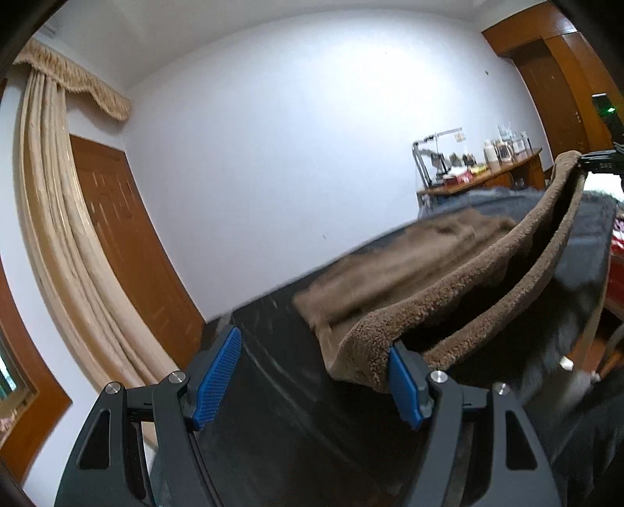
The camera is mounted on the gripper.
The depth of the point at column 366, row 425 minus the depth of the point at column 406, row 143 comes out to -163cm.
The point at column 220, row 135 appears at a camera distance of 155cm.
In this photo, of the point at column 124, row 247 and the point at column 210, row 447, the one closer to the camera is the point at column 210, row 447.
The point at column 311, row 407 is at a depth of 29cm.
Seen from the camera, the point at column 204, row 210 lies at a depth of 164cm.
